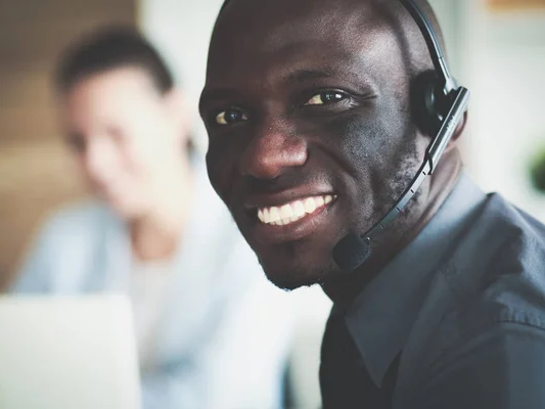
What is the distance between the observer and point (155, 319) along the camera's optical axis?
1.47 metres

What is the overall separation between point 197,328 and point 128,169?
0.49m

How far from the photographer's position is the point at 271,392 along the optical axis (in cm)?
130

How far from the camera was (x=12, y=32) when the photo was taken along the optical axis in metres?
2.00

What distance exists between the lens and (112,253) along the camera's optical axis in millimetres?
1582

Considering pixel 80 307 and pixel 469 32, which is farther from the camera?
pixel 469 32

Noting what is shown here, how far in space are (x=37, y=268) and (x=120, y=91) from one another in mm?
523

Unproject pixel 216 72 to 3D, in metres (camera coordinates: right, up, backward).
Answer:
(-0.05, 0.12, -0.54)

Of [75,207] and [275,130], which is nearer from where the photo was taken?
[275,130]

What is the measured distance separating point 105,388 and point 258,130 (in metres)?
0.31

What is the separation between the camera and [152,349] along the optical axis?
4.60 feet

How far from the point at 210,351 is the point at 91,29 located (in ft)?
4.02

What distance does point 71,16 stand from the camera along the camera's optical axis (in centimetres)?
202

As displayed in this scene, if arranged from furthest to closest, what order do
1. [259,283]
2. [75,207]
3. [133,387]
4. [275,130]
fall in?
1. [75,207]
2. [259,283]
3. [133,387]
4. [275,130]

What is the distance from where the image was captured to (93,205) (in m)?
1.74

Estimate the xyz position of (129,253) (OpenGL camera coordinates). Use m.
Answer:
(-0.37, -0.13, -1.59)

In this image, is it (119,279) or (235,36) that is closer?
(235,36)

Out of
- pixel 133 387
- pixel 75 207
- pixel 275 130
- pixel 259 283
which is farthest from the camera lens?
pixel 75 207

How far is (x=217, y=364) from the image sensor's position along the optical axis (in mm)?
1291

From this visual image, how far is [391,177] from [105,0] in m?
1.76

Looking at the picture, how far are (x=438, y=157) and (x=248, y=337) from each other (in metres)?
0.91

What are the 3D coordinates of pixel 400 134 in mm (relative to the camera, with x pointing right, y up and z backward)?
(109, 60, -523)

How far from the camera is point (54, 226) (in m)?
1.72
